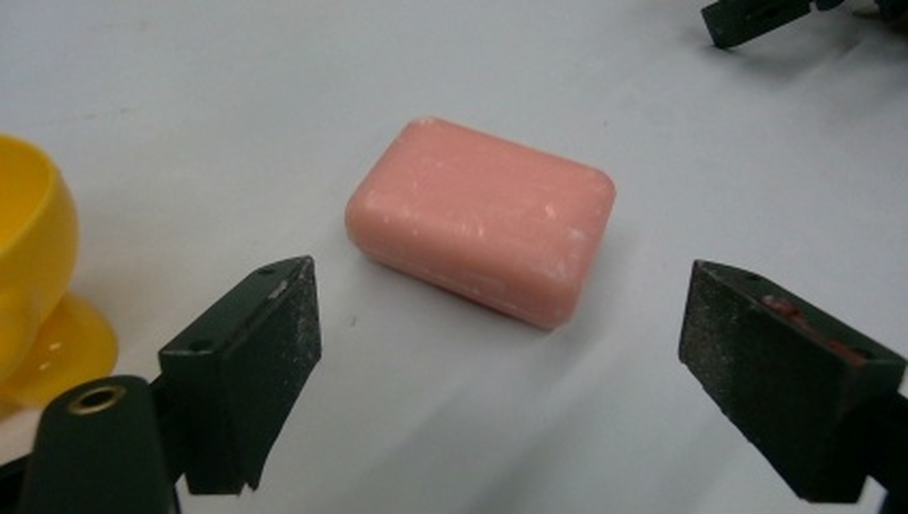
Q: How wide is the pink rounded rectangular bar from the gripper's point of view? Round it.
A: Approx. 0.07 meters.
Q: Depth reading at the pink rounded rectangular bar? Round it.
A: Approx. 0.14 meters.
